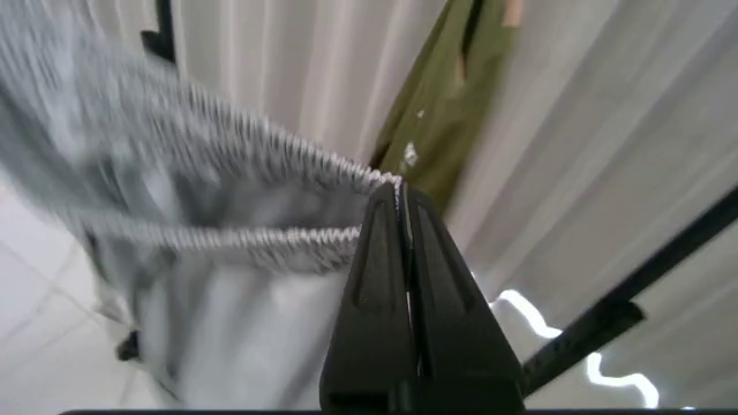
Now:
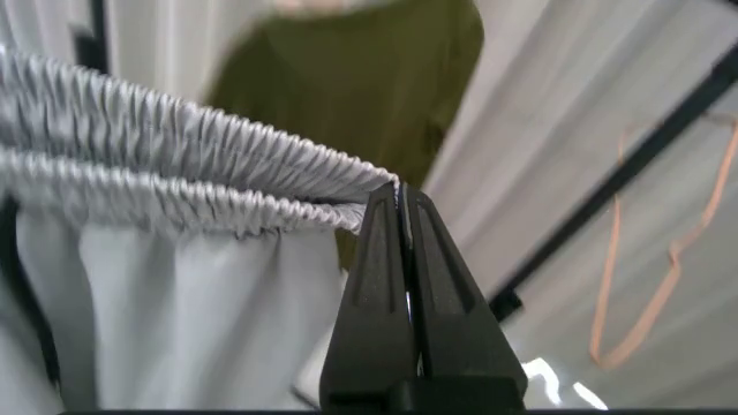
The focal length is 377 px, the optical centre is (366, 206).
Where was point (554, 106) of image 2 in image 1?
[657, 74]
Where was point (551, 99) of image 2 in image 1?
[654, 66]
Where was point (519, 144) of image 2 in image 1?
[610, 122]
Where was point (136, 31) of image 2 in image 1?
[202, 27]
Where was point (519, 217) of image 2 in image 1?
[608, 205]
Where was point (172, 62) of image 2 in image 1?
[235, 55]
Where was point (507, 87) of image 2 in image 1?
[598, 55]
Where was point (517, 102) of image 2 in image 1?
[609, 72]
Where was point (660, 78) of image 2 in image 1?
out of view
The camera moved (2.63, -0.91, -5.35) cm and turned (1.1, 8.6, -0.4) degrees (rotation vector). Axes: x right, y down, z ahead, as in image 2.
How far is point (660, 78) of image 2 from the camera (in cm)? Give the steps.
Match in image 1: out of view, so can't triangulate
Depth ≈ 81.9 cm
